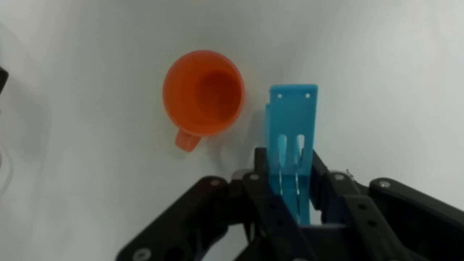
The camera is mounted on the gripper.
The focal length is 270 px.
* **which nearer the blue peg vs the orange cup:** blue peg
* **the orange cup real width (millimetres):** 61
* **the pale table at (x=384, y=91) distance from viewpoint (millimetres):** 192
